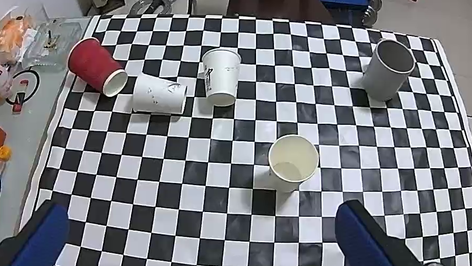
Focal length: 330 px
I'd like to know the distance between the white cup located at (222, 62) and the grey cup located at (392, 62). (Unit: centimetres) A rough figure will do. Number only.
35
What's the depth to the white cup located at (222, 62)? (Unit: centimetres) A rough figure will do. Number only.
60
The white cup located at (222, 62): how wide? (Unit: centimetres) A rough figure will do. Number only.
6
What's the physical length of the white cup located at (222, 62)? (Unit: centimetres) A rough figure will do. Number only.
11
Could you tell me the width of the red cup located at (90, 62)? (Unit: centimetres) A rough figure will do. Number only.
7
